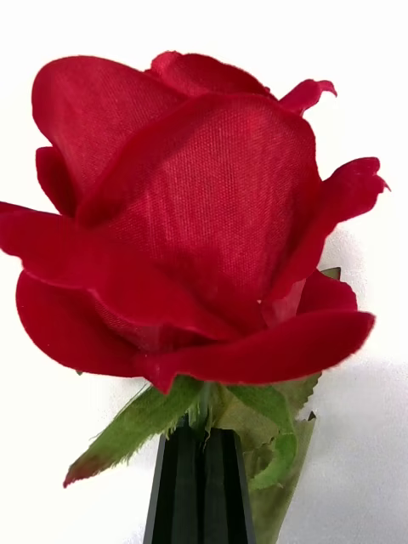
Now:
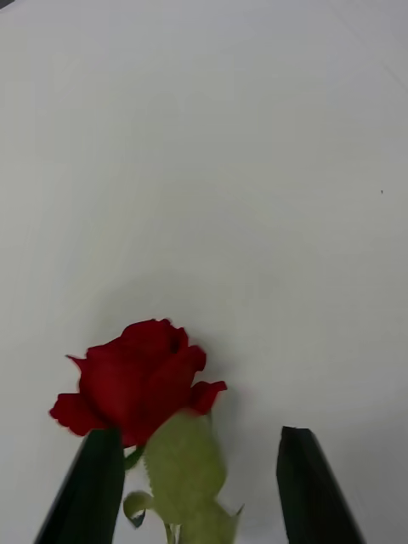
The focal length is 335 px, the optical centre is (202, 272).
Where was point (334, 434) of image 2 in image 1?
out of view
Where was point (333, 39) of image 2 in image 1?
out of view
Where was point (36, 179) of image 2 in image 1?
out of view
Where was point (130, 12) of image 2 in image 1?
out of view
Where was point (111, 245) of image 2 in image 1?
out of view
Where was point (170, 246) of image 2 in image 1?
out of view
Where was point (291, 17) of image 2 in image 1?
out of view
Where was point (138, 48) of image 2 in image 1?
out of view
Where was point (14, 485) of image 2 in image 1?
out of view
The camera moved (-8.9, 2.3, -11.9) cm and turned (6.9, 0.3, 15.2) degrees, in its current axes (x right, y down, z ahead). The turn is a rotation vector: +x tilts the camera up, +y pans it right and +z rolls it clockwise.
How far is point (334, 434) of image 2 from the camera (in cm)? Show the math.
Same point in image 1: out of view, so can't triangulate
Depth by eye: about 21.8 cm
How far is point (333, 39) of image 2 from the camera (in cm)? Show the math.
Same point in image 1: out of view, so can't triangulate
Depth by eye: about 26.6 cm
